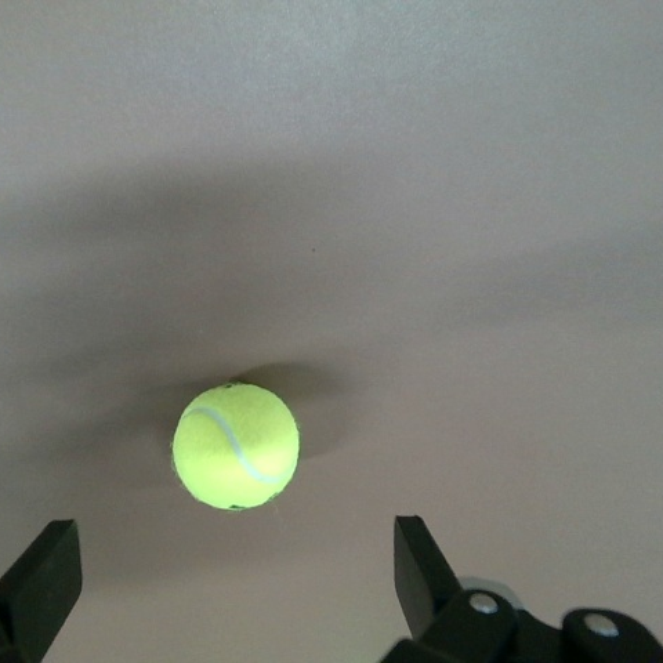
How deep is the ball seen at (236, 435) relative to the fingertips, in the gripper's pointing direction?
Close to 103 millimeters.
